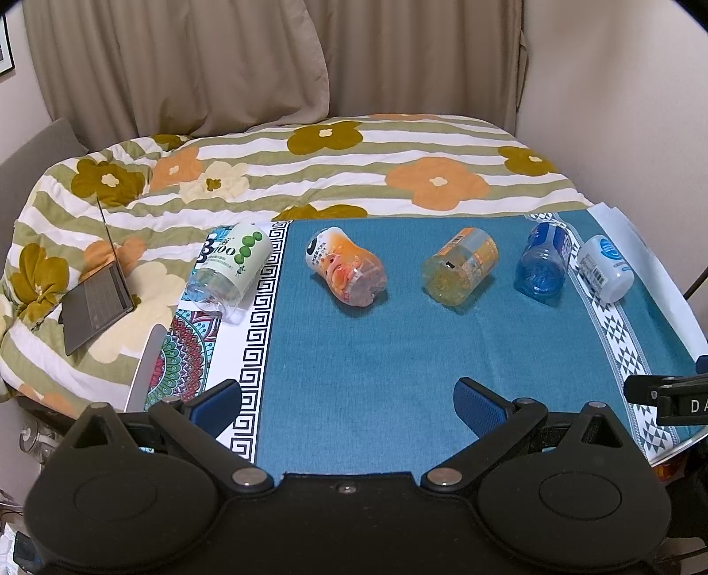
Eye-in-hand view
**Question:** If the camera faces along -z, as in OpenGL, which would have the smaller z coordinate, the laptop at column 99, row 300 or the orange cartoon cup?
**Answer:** the laptop

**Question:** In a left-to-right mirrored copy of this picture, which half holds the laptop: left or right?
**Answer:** right

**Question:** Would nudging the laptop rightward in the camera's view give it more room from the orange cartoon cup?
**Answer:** no

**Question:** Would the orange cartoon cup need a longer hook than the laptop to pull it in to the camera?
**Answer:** no

